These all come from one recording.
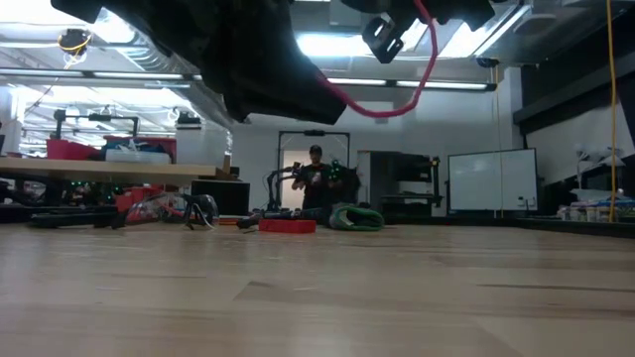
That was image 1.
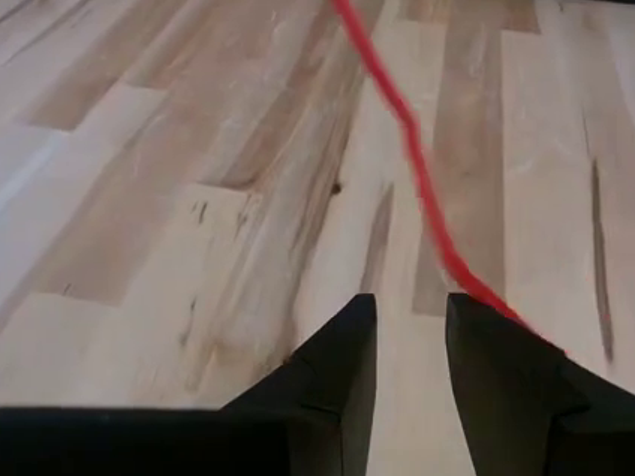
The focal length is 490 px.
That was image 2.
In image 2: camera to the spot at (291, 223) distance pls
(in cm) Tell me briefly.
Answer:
About 26 cm.
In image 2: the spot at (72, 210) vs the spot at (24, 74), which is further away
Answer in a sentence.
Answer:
It's the spot at (24, 74).
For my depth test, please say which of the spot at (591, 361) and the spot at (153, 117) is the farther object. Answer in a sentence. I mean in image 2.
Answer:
That's the spot at (153, 117).
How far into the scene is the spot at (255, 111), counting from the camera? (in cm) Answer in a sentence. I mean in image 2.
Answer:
Its depth is about 32 cm.
